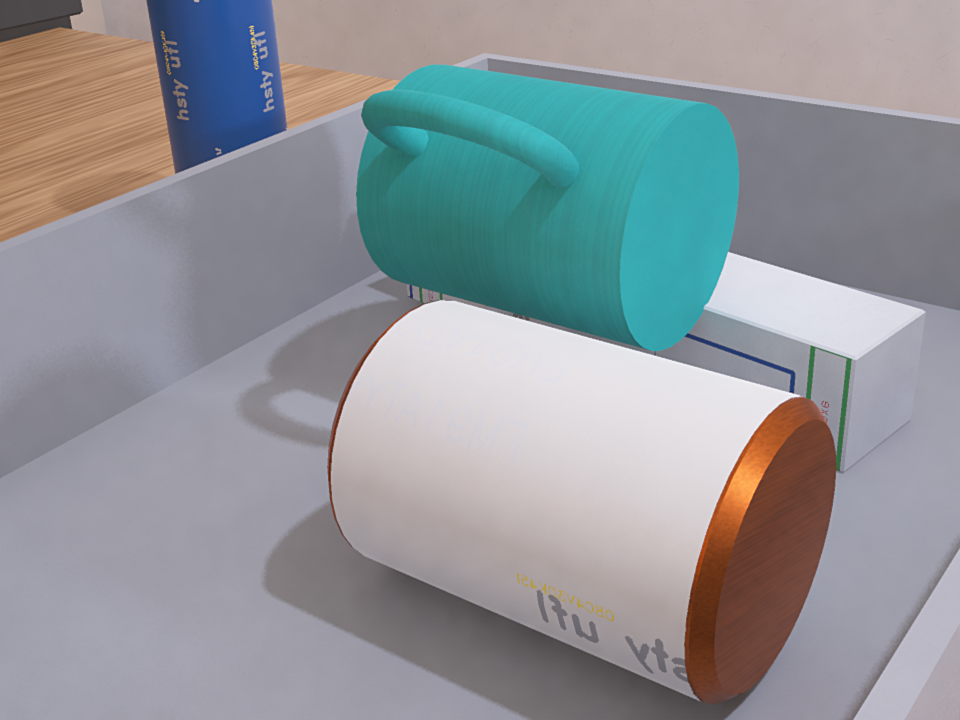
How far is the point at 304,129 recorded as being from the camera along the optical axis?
477 millimetres

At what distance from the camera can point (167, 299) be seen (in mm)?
440

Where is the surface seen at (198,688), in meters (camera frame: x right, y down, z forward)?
(-0.070, 0.082, 0.310)

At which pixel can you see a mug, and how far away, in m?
[563,224], 0.351 m

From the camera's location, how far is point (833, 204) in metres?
0.489

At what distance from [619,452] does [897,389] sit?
15.5 centimetres

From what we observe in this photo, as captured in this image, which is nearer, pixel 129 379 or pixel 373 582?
pixel 373 582

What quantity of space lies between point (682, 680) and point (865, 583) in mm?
86

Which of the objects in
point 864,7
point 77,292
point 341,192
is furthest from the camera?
point 864,7

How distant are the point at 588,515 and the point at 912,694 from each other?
8.9 cm

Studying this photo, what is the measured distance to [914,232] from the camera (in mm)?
474

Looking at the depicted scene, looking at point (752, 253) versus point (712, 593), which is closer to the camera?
point (712, 593)

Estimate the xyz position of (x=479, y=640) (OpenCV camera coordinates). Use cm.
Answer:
(0.0, 7.2, 32.1)

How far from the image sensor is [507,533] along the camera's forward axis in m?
0.285

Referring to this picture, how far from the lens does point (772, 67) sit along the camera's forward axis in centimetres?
86.3

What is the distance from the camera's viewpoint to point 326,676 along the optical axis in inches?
12.29

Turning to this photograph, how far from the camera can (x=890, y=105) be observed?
82.5 centimetres

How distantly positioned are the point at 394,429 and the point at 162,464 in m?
0.131
